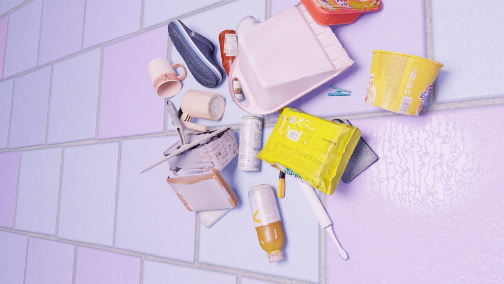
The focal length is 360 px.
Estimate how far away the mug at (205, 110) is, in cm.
105.8
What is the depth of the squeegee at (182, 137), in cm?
100.4
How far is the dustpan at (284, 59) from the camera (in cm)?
88.6
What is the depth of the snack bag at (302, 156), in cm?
82.7
